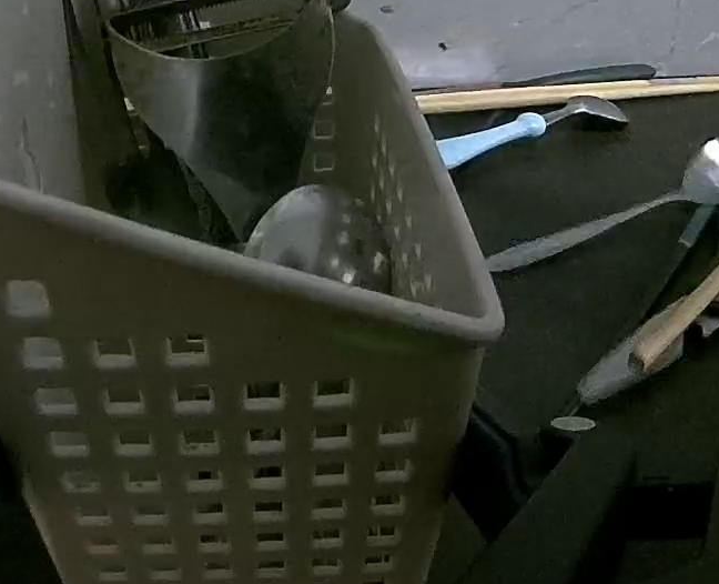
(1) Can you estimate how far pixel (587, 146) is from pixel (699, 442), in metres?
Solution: Taking depth into account, pixel (699, 442) and pixel (587, 146) are 0.198 m apart.
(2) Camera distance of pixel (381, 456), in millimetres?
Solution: Pixel (381, 456) is at a depth of 116 mm.
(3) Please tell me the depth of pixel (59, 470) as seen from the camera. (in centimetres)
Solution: From where the picture was taken, pixel (59, 470) is about 11.3 cm away.
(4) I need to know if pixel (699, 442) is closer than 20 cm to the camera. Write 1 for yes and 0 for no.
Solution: 0
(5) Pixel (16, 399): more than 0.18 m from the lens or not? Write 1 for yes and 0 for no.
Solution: 0
